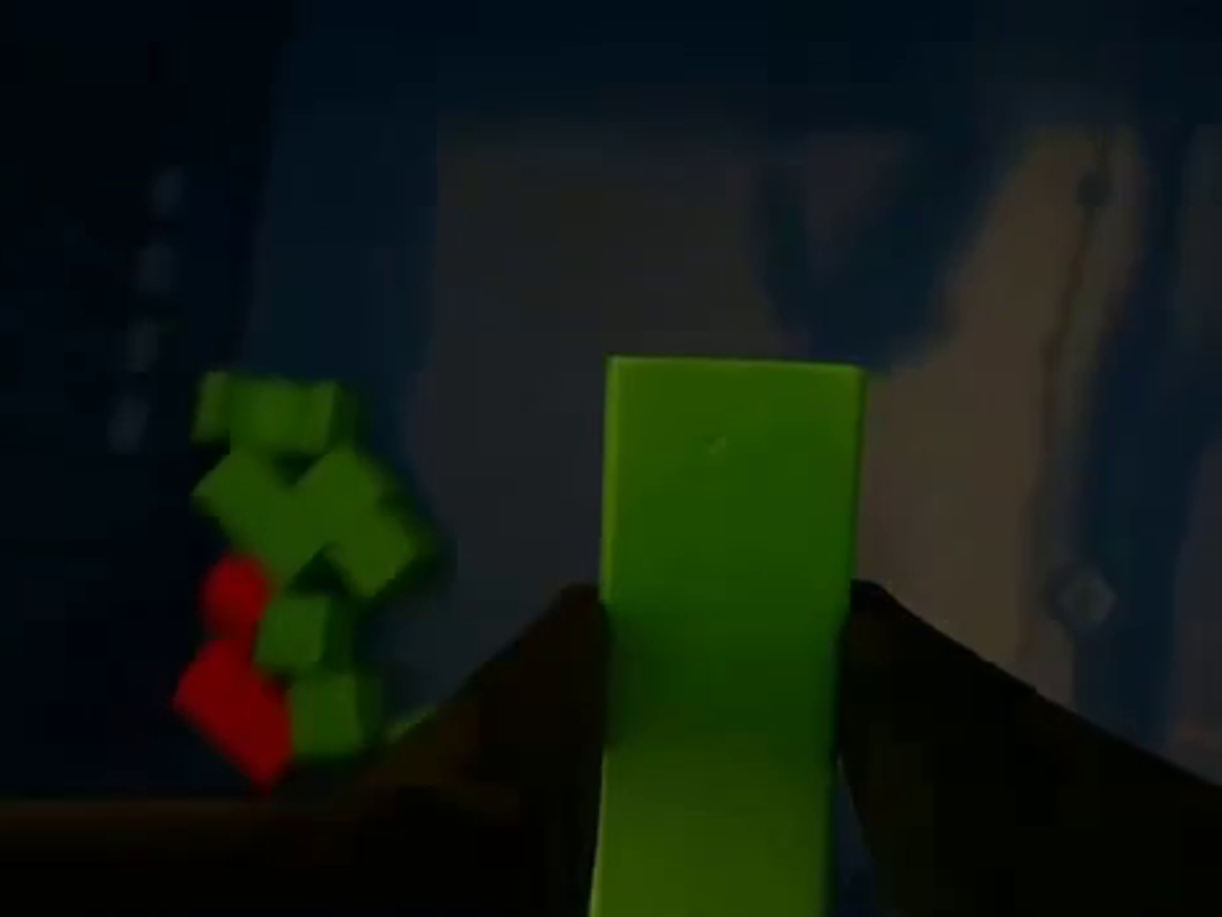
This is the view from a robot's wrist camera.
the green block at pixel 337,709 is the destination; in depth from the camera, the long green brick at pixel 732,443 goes farther
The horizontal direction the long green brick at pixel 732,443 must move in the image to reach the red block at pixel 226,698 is left.
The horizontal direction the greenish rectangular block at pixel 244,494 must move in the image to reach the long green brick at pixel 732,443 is right.
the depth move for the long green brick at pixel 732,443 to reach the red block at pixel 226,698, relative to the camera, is farther
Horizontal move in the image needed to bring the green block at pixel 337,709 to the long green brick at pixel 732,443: right.
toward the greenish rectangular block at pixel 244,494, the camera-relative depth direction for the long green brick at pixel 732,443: farther
